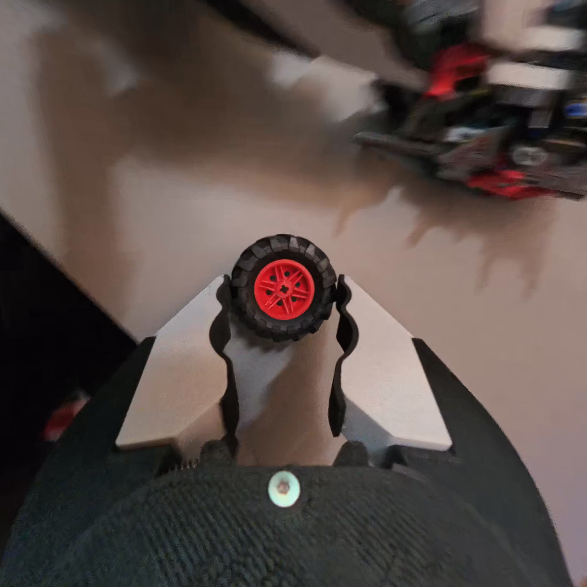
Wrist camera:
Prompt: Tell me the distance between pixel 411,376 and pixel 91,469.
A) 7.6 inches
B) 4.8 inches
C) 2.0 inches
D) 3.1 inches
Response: D

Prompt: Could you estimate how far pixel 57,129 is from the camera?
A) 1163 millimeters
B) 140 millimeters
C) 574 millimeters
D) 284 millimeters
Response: B

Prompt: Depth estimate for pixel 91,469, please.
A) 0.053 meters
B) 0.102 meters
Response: A

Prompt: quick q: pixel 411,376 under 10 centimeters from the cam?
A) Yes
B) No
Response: A

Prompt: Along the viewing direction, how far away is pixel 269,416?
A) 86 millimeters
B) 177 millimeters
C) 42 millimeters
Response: B

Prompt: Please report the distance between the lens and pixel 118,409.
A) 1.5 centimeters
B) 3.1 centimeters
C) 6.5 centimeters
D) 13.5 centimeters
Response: C

